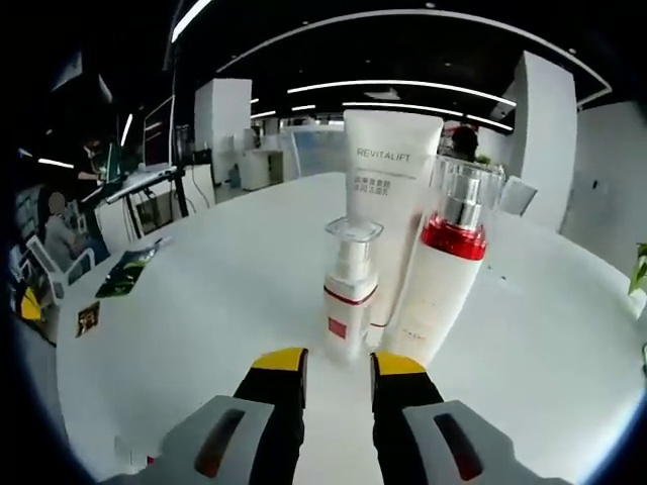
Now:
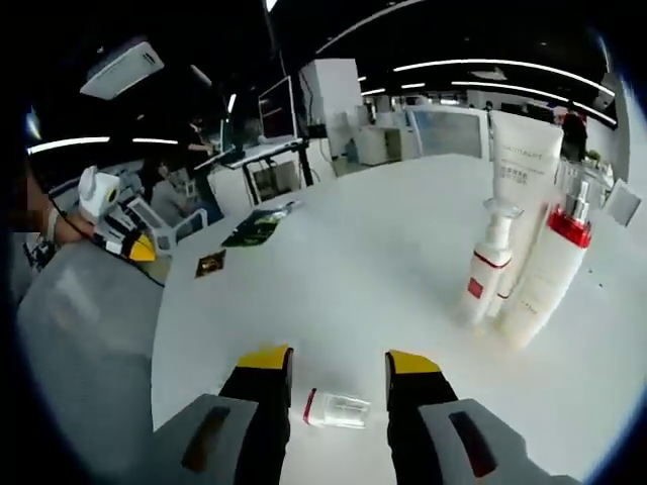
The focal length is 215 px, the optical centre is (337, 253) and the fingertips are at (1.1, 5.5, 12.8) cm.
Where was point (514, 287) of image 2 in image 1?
[391, 313]
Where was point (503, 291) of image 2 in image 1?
[379, 320]
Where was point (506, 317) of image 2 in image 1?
[392, 344]
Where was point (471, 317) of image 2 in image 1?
[344, 355]
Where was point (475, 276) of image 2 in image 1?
[333, 315]
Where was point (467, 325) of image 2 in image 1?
[344, 362]
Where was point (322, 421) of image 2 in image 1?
out of view
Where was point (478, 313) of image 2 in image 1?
[351, 350]
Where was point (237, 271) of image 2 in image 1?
[109, 326]
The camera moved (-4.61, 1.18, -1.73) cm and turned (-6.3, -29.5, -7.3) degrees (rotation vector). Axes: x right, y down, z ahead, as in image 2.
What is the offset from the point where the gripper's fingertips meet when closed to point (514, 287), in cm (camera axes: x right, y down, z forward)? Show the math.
Same point in image 1: (391, 313)
Lens distortion: too large to triangulate
Estimated depth ≈ 13.8 cm
Right of the camera ≈ 15.4 cm
Down from the camera ≈ 2.9 cm
From the fingertips = (right, down, depth) − fingertips = (15.4, 2.9, 13.8) − (1.1, 5.5, 12.8) = (14.3, -2.6, 1.0) cm
Between the fingers? no
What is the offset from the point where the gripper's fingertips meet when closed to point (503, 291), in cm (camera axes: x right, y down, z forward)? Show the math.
Same point in image 1: (379, 320)
Lens distortion: too large to triangulate
Estimated depth ≈ 14.8 cm
Right of the camera ≈ 15.0 cm
Down from the camera ≈ 3.4 cm
From the fingertips = (right, down, depth) − fingertips = (15.0, 3.4, 14.8) − (1.1, 5.5, 12.8) = (13.9, -2.1, 2.0) cm
Between the fingers? no
